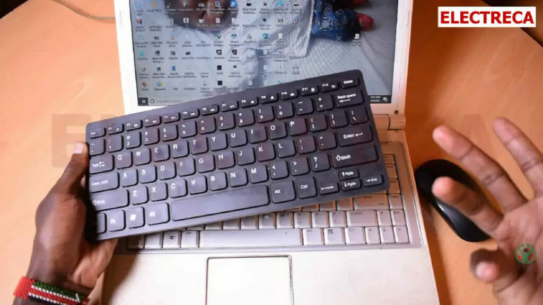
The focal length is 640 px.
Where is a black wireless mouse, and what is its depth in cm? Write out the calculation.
Pixel: (443, 208)
Opposite edges: (428, 161), (476, 241)
Span in pixels = sqrt((476 - 428)^2 + (241 - 161)^2) = 93 px
True span ≈ 9.9 cm
Distance from the camera = focal length * true span / span in pixels = 640 * 9.9 / 93 = 68.1 cm
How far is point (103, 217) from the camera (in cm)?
62.7
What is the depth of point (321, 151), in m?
0.629
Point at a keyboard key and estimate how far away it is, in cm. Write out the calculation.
Pixel: (251, 239)
Opposite edges: (200, 240), (300, 238)
Span in pixels = sqrt((300 - 200)^2 + (240 - 238)^2) = 100 px
True span ≈ 10.4 cm
Distance from the camera = focal length * true span / span in pixels = 640 * 10.4 / 100 = 66.6 cm
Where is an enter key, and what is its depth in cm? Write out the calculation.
Pixel: (355, 135)
Opposite edges: (338, 138), (370, 132)
Span in pixels = sqrt((370 - 338)^2 + (138 - 132)^2) = 33 px
True span ≈ 3.3 cm
Distance from the camera = focal length * true span / span in pixels = 640 * 3.3 / 33 = 64.0 cm
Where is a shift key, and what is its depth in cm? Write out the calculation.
Pixel: (353, 155)
Opposite edges: (332, 159), (376, 151)
Span in pixels = sqrt((376 - 332)^2 + (159 - 151)^2) = 45 px
True span ≈ 4.4 cm
Distance from the camera = focal length * true span / span in pixels = 640 * 4.4 / 45 = 62.6 cm
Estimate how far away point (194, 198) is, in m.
0.625
